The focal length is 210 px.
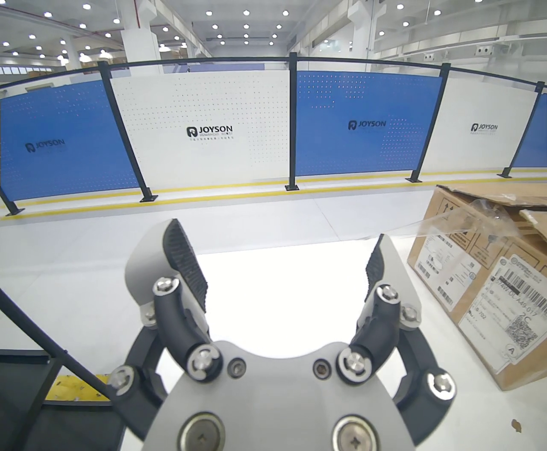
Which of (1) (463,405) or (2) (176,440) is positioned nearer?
(2) (176,440)

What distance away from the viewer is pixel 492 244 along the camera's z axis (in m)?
0.23

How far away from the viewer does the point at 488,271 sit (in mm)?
232

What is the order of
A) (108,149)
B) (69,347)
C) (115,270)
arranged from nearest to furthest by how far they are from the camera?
(69,347), (115,270), (108,149)

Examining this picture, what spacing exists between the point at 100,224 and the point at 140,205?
36.2cm

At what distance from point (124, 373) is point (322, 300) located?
304mm

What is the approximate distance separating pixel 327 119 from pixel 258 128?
66.2cm

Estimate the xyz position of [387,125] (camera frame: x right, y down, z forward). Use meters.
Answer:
(1.084, -0.999, 1.990)

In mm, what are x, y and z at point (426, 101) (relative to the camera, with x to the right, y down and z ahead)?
(1440, -1213, 1892)

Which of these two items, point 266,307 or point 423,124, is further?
point 423,124

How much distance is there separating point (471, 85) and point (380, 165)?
1141 millimetres

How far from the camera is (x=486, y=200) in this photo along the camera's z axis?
24.1 centimetres

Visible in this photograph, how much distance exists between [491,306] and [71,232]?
7.689 feet

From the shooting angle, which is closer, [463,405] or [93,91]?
[463,405]

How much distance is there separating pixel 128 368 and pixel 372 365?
81 millimetres

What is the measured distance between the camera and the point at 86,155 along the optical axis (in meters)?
1.64

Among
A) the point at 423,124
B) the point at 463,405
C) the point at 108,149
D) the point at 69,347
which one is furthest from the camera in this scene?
the point at 423,124

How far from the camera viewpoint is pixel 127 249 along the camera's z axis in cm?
137.1

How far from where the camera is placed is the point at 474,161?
2.32m

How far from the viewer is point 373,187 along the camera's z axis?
7.175 ft

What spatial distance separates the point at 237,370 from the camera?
6.0cm

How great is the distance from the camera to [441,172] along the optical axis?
7.782 ft

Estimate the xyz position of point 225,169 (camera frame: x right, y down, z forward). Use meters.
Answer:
(-0.522, -0.562, 2.010)
